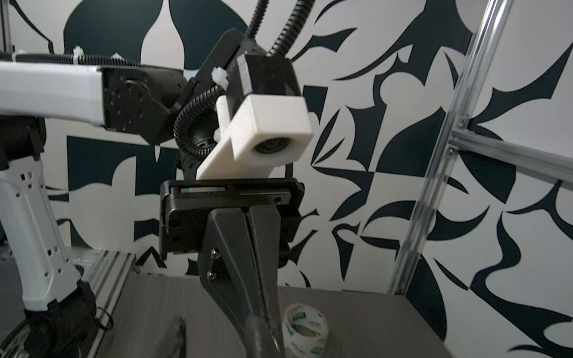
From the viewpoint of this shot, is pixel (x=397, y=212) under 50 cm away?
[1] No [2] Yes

1

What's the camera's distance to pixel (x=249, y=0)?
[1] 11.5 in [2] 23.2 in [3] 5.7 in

2

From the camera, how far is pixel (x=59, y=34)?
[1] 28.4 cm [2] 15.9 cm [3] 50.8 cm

3

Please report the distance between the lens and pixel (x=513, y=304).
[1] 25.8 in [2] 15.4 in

1

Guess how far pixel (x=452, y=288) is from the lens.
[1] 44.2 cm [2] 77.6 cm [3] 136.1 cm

2

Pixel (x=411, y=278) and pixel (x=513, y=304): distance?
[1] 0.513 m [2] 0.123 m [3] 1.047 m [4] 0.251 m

4

